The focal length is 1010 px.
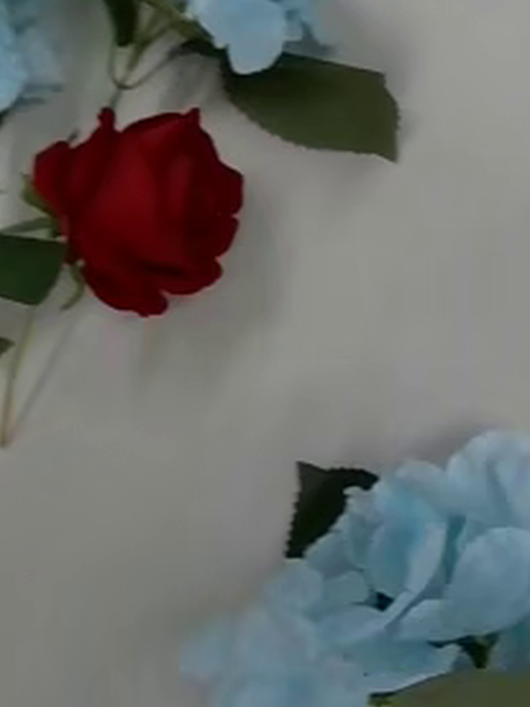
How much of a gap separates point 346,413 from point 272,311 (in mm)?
55

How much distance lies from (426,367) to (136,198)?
0.14 meters

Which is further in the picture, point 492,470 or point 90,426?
point 90,426

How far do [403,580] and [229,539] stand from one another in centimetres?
13.2

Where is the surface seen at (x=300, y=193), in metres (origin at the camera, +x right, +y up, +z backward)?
(0.016, 0.072, -0.444)

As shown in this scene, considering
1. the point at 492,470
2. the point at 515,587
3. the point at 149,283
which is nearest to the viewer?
the point at 515,587

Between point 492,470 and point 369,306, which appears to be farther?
point 369,306

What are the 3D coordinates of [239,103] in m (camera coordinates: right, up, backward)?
(-0.012, 0.115, -0.454)

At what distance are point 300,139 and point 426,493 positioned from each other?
0.17 meters

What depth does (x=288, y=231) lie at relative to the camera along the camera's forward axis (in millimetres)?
444

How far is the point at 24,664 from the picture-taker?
1.502 feet

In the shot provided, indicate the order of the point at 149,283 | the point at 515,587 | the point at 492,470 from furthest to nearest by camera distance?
the point at 149,283, the point at 492,470, the point at 515,587

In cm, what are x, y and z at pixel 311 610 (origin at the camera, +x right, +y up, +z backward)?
(1.5, -8.0, -32.3)

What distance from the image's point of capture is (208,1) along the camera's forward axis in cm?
37.4

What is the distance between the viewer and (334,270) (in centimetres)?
43.7

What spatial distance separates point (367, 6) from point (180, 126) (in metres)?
0.11

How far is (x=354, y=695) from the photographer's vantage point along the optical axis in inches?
11.99

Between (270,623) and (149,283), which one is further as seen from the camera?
(149,283)

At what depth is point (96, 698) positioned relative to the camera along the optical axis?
0.45 m

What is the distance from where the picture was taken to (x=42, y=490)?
0.46 metres

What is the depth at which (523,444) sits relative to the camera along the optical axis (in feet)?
1.18

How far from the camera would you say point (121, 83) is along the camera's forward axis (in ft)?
1.50

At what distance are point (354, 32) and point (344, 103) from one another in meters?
0.04
